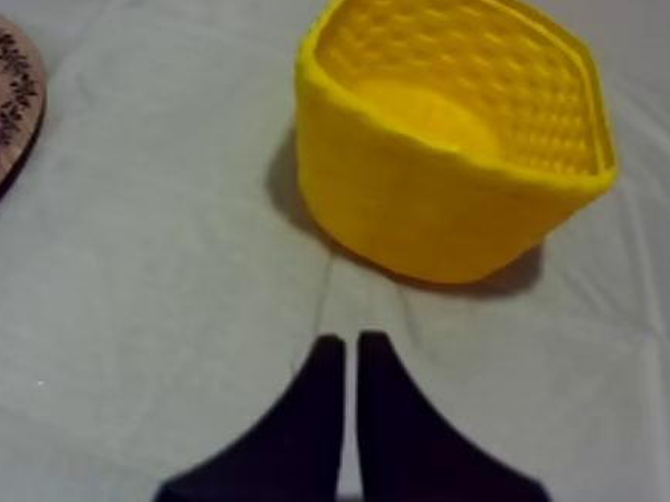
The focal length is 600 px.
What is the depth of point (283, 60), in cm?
45.5
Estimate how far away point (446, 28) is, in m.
0.441
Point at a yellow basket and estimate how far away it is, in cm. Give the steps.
Location: (426, 209)
Edges: (298, 51), (582, 206)
Span in the image = sqrt((582 - 298)^2 + (206 - 51)^2) = 324 px
Physical span: about 16.1 cm
Depth = focal length * physical span / span in the image = 600 * 16.1 / 324 = 29.8 cm
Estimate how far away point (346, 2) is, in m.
0.353
